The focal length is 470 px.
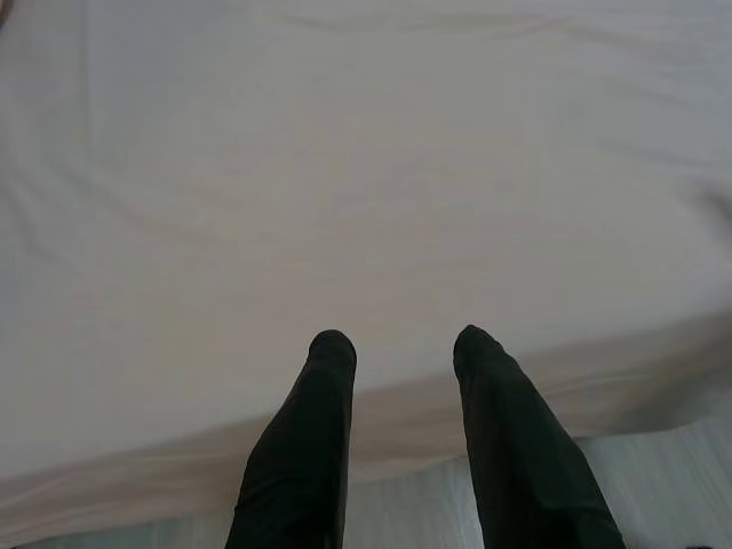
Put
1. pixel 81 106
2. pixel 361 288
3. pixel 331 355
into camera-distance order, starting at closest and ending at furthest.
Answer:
pixel 331 355 < pixel 361 288 < pixel 81 106

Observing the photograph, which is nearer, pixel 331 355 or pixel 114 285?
pixel 331 355

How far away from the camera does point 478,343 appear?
95mm

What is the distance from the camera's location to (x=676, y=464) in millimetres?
668

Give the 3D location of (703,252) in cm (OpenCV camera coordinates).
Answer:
(21.8, -1.4, 30.1)

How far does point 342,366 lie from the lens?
9.1cm

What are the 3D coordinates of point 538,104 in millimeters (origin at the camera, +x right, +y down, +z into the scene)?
(134, -135, 371)

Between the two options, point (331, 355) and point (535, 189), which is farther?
point (535, 189)

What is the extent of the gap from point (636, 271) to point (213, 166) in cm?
32.4

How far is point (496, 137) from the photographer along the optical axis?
14.20 inches

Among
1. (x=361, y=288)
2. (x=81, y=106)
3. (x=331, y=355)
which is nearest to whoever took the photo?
(x=331, y=355)

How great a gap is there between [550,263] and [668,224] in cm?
8.5

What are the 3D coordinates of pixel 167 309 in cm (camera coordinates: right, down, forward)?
(-14.3, 2.5, 32.7)

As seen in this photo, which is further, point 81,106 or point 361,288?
point 81,106

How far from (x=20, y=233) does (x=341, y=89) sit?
28.9 cm

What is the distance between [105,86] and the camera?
441 millimetres

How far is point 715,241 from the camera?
303mm

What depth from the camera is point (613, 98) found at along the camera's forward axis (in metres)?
0.365

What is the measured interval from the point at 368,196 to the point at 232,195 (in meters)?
0.108

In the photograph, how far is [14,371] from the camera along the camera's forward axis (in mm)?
319

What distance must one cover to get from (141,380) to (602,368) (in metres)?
0.307

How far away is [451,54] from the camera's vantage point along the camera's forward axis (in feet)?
1.341

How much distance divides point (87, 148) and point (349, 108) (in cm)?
23.3
